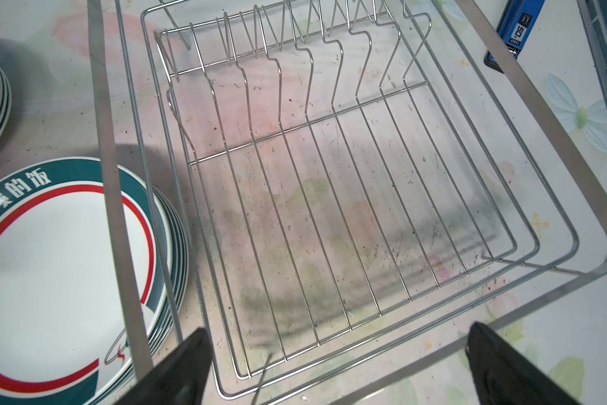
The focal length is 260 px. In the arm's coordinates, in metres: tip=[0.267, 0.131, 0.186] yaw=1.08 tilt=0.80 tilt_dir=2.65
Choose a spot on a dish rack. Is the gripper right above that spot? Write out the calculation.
Dish rack: at (342, 184)
Going straight down, the gripper lands at: (333, 305)
Offset right in the image ≈ 0.010 m
Offset up in the image ≈ 0.119 m
Image right, in the arm's axes = (cos(yaw), sin(yaw)) = (cos(1.08), sin(1.08)) = (0.471, 0.882)
Image up, in the arm's axes = (-sin(yaw), cos(yaw)) = (-0.882, 0.471)
Move = offset right · image right + offset up · image up = 0.010 · (0.471, 0.882) + 0.119 · (-0.882, 0.471) = (-0.100, 0.065) m
New position = tip + move = (0.267, 0.131) + (-0.100, 0.065) = (0.167, 0.196) m
Distance to move = √((-0.100)² + 0.065²) = 0.119 m
Lined up (within 0.02 m)? 0.119 ≥ 0.02, so no
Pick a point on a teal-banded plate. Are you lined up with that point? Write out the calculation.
Teal-banded plate: at (43, 342)
Going straight down, the gripper lands at: (333, 305)
Offset right in the image ≈ -0.264 m
Offset up in the image ≈ -0.026 m
Image right, in the arm's axes = (cos(yaw), sin(yaw)) = (cos(1.08), sin(1.08)) = (0.471, 0.882)
Image up, in the arm's axes = (-sin(yaw), cos(yaw)) = (-0.882, 0.471)
Move = offset right · image right + offset up · image up = -0.264 · (0.471, 0.882) + (-0.026) · (-0.882, 0.471) = (-0.101, -0.245) m
New position = tip + move = (0.267, 0.131) + (-0.101, -0.245) = (0.166, -0.114) m
Distance to move = √((-0.101)² + (-0.245)²) = 0.265 m
Lined up (within 0.02 m)? 0.265 ≥ 0.02, so no
